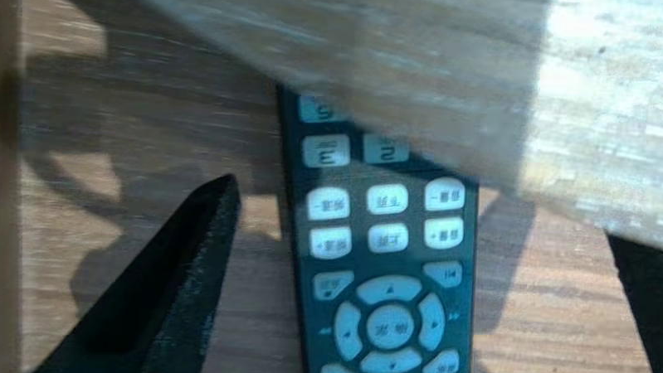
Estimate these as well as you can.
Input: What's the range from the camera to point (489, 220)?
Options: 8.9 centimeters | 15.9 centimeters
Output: 15.9 centimeters
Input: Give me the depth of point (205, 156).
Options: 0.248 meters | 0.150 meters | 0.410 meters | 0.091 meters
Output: 0.150 meters
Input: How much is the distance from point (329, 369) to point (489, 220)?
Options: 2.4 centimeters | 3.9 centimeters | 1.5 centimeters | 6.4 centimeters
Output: 6.4 centimeters
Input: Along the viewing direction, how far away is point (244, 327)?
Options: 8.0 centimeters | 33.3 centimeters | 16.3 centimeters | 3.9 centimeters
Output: 16.3 centimeters
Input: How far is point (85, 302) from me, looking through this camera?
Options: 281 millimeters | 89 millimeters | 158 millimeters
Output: 158 millimeters
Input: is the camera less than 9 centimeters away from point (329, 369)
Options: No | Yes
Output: No
